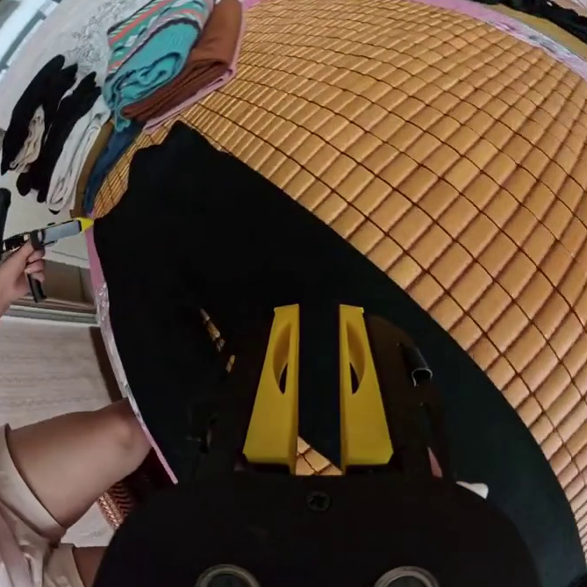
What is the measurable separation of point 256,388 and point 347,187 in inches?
7.96

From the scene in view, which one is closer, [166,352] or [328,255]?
[328,255]

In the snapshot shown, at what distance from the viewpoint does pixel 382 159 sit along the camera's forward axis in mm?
208

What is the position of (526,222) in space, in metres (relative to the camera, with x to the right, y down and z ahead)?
(0.197, -0.066, 0.147)

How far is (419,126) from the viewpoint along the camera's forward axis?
0.197 m

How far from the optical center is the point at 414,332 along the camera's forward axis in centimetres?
17.7

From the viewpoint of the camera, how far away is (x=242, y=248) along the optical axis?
0.826 ft

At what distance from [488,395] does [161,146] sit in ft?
1.921

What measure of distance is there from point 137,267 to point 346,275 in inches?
12.28

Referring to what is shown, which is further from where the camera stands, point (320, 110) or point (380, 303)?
point (320, 110)

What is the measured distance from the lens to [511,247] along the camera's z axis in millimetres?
152

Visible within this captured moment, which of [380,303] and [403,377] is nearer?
[403,377]

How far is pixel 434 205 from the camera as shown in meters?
0.183

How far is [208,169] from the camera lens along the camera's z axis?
0.301m

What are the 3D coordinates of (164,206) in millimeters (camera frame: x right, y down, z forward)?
(-192, -129, 330)

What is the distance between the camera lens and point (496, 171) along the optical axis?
162mm

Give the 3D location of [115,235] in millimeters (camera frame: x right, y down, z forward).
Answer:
(-333, -110, 391)

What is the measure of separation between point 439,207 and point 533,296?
0.111 m

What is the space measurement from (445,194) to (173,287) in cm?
31.1

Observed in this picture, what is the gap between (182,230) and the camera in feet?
0.983

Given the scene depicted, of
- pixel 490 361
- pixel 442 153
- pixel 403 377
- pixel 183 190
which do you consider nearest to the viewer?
pixel 403 377

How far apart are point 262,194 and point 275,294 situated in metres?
0.112

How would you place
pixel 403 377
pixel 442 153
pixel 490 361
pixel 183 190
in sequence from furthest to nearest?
pixel 183 190 → pixel 442 153 → pixel 490 361 → pixel 403 377
